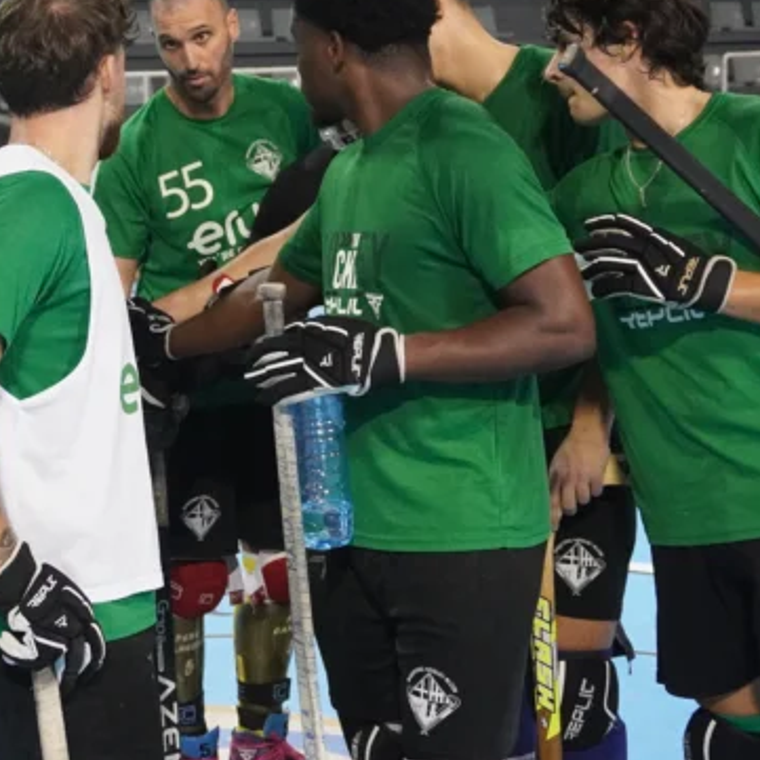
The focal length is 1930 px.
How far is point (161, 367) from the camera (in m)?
2.985
